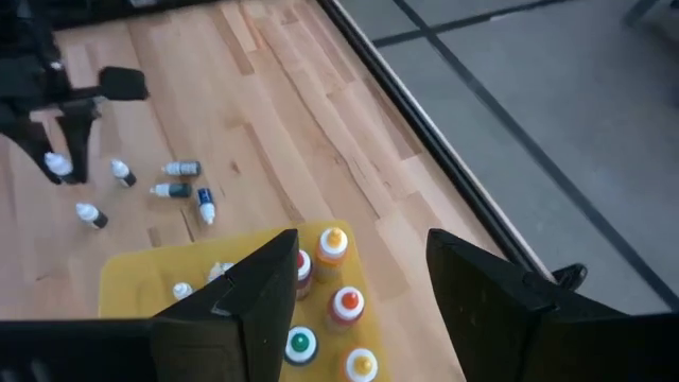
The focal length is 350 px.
Once the picture is given a quarter turn to the right, is the white-capped vial seen at (185, 168) positioned lower or higher than the small whitish vial seen at (57, 163)? -> lower
Imagine looking back at the camera from the far side of the scene. Would the small whitish vial seen at (57, 163) be on your right or left compared to the white-capped vial seen at (185, 168)? -> right
